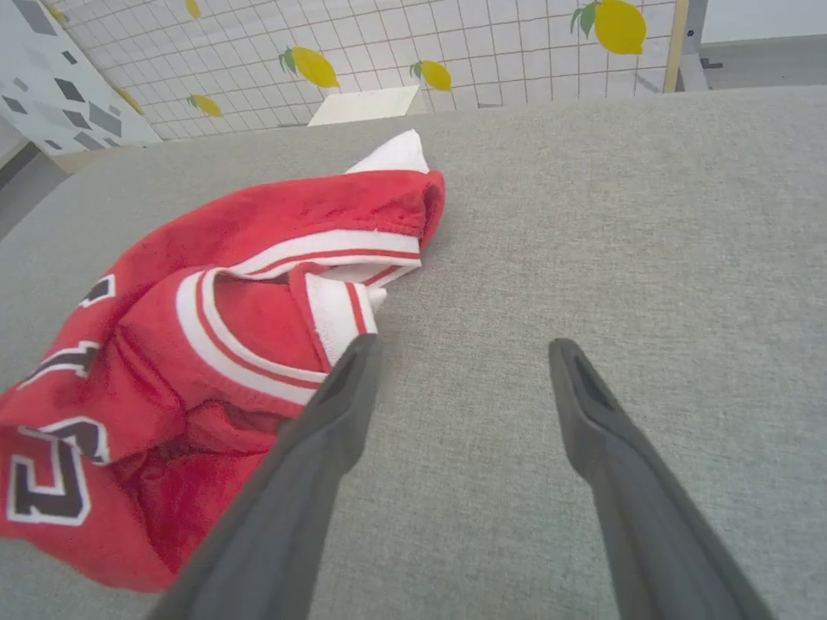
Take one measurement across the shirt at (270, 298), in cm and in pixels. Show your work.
Real size ≈ 26.8 cm
Edge pixels: (22, 538), (421, 153)
Apparent size = √((421 - 22)² + (538 - 153)²) = 554 px
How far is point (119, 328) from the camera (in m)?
0.161
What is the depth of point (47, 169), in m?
1.476
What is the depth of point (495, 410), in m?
0.191
